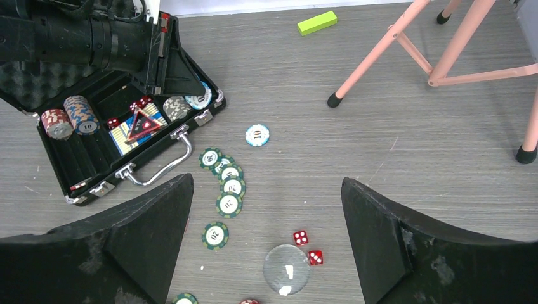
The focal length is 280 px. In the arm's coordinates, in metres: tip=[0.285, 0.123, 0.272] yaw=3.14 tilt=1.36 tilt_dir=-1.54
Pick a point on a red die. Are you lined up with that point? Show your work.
Red die: at (299, 235)
Where the gripper would land if lowered straight down: (298, 248)
Error right in the picture ≈ 0.002 m
Error up in the picture ≈ 0.016 m
Picture right, in the arm's axes = (cos(yaw), sin(yaw)) = (cos(3.14), sin(3.14)) = (-1.000, 0.002)
Picture up, in the arm's axes = (-sin(yaw), cos(yaw)) = (-0.002, -1.000)
Move = error right · picture right + error up · picture up = 0.002 · (-1.000, 0.002) + 0.016 · (-0.002, -1.000) = (-0.002, -0.016) m
New position = tip + move = (0.285, 0.123) + (-0.002, -0.016) = (0.283, 0.107) m
Length of the move = √((-0.002)² + (-0.016)²) = 0.016 m
Lined up (within 0.02 m)? 0.016 < 0.02, so yes
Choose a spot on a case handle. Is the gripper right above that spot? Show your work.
Case handle: at (124, 173)
Where the gripper would land if lowered straight down: (298, 248)
Error right in the picture ≈ -0.267 m
Error up in the picture ≈ 0.112 m
Picture right, in the arm's axes = (cos(yaw), sin(yaw)) = (cos(3.14), sin(3.14)) = (-1.000, 0.002)
Picture up, in the arm's axes = (-sin(yaw), cos(yaw)) = (-0.002, -1.000)
Move = error right · picture right + error up · picture up = -0.267 · (-1.000, 0.002) + 0.112 · (-0.002, -1.000) = (0.267, -0.113) m
New position = tip + move = (0.285, 0.123) + (0.267, -0.113) = (0.552, 0.010) m
Length of the move = √(0.267² + (-0.113)²) = 0.290 m
Lined up (within 0.02 m)? 0.290 ≥ 0.02, so no
